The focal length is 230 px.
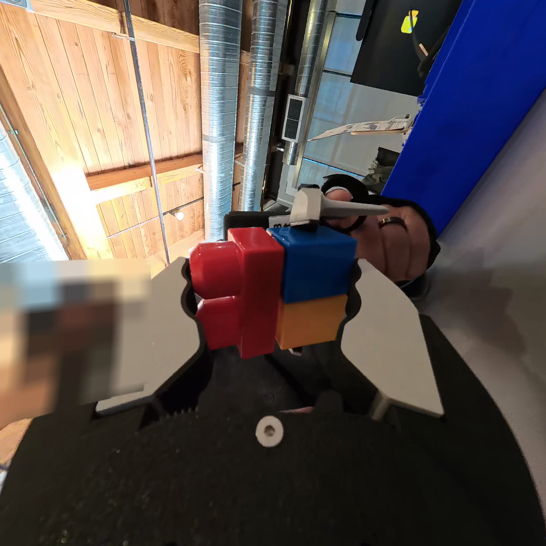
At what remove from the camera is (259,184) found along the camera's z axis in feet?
12.753

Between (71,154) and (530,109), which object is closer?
(530,109)

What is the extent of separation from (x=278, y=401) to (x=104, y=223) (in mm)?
3086

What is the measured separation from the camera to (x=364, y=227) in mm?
181

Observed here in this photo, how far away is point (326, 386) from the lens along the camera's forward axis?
1.378ft

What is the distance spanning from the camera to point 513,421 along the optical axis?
0.360 feet

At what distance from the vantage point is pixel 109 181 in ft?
7.642

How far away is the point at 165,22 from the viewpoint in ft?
7.614

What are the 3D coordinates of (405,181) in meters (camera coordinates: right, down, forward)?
(0.186, -0.128, 0.322)

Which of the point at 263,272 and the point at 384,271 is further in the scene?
the point at 384,271

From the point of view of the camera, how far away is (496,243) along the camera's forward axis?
19.1 cm

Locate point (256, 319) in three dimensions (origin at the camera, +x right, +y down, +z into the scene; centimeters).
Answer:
(-0.8, 2.3, 11.3)

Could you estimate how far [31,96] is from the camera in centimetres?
138.5

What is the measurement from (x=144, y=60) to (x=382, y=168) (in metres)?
2.651

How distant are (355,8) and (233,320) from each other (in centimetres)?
563.5

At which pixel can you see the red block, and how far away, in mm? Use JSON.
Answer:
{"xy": [236, 292], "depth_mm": 106}

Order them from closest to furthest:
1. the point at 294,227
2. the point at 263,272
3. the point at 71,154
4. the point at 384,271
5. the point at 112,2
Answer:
1. the point at 263,272
2. the point at 294,227
3. the point at 384,271
4. the point at 71,154
5. the point at 112,2

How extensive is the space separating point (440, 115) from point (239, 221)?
27.3 cm
